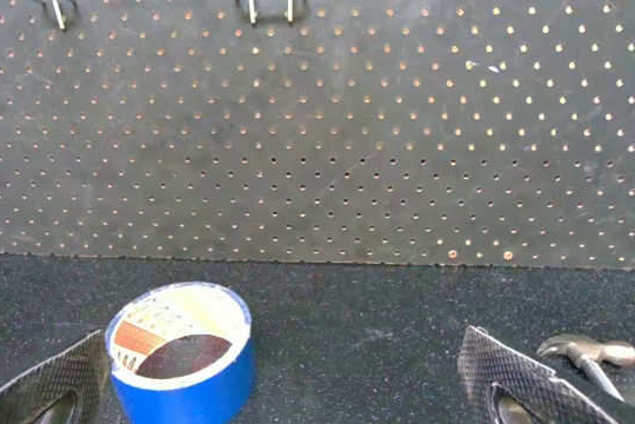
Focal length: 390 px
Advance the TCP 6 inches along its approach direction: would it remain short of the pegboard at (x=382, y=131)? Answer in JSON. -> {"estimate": true}
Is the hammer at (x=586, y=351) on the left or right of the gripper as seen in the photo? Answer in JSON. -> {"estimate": "right"}
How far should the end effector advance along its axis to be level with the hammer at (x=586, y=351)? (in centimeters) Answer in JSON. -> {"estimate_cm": 12.0}
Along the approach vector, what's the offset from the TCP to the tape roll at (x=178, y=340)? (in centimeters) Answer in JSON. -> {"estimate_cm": 14.1}
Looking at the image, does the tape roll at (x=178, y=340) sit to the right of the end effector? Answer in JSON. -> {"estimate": false}
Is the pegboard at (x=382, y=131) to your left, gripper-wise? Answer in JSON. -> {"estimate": false}
